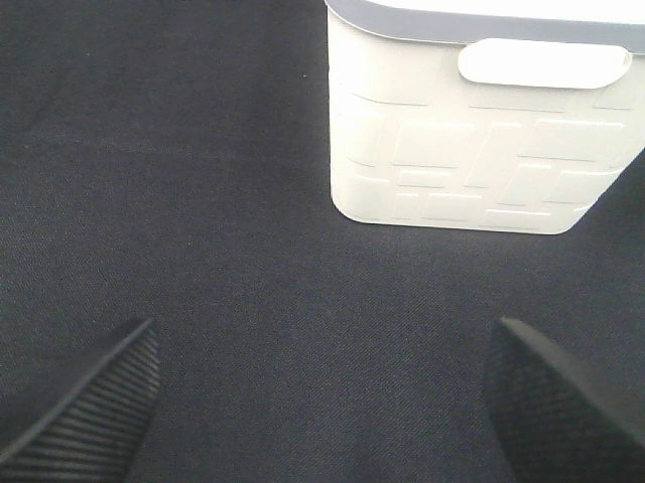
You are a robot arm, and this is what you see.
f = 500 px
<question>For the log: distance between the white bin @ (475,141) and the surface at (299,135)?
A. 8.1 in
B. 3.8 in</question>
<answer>A</answer>
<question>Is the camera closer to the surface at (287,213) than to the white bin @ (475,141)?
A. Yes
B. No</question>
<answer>B</answer>
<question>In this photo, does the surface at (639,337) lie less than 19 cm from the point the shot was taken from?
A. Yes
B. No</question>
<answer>B</answer>
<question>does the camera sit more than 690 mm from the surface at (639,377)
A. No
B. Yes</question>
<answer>A</answer>
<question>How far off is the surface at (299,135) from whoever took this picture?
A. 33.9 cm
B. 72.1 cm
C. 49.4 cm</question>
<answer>C</answer>
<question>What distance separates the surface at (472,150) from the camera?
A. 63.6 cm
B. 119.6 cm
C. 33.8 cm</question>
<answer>C</answer>
